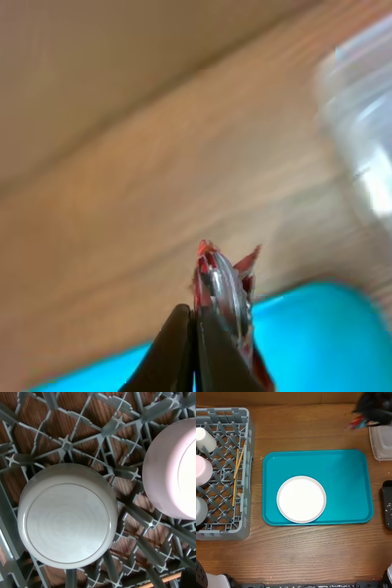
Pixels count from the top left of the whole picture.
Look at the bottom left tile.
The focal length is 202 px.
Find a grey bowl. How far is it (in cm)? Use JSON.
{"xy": [66, 515], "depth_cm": 19.3}
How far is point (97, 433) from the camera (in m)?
0.261
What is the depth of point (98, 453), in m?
0.266
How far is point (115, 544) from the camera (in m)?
0.301
